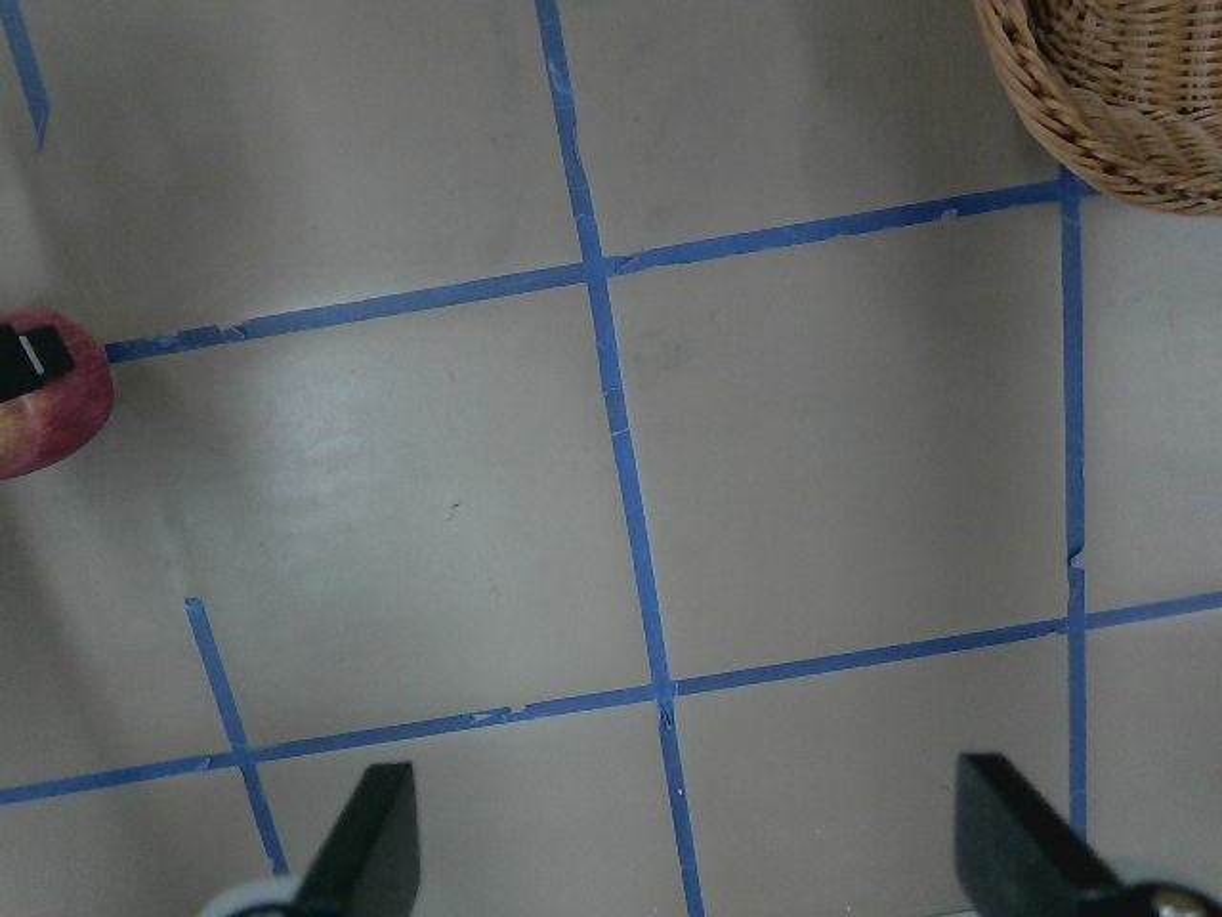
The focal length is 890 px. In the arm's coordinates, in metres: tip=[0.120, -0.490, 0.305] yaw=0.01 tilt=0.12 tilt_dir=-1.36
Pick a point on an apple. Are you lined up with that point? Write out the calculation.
Apple: pixel (58, 390)
Spot straight below the gripper: (626, 442)
Error right in the image ~ -0.244 m
Error up in the image ~ 0.044 m
Image right, in the arm's axes = (cos(yaw), sin(yaw)) = (cos(0.01), sin(0.01)) = (1.000, 0.010)
Image up, in the arm's axes = (-sin(yaw), cos(yaw)) = (-0.010, 1.000)
Move = error right * image right + error up * image up = -0.244 * (1.000, 0.010) + 0.044 * (-0.010, 1.000) = (-0.244, 0.042) m
New position = tip + move = (0.120, -0.490) + (-0.244, 0.042) = (-0.124, -0.448) m
Distance to move = sqrt((-0.244)**2 + 0.042**2) = 0.248 m
Lined up (within 0.02 m)? 0.248 >= 0.02, so no
